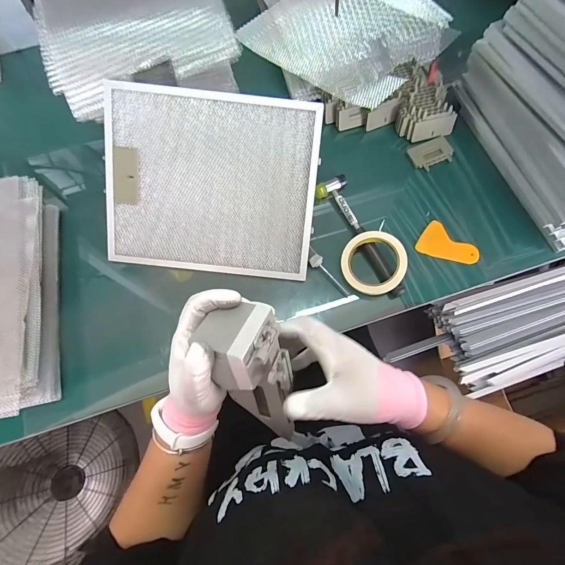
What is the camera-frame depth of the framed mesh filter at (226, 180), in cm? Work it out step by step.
Edges: (105, 180), (316, 180)
True size parallel to the image plane ~ 34.3 cm
Apparent size = 316 - 105 = 211 px
Focal length ~ 320 px
Depth = focal length * true size / apparent size = 320 * 34.3 / 211 = 52.0 cm
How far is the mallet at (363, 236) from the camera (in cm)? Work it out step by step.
Edges: (342, 174), (385, 294)
True size parallel to the image plane ~ 22.6 cm
Apparent size = sqrt((385 - 342)**2 + (294 - 174)**2) = 127 px
Depth = focal length * true size / apparent size = 320 * 22.6 / 127 = 56.9 cm
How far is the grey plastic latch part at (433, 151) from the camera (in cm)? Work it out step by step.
Edges: (411, 162), (450, 145)
True size parallel to the image plane ~ 8.4 cm
Apparent size = sqrt((450 - 411)**2 + (162 - 145)**2) = 43 px
Depth = focal length * true size / apparent size = 320 * 8.4 / 43 = 62.5 cm
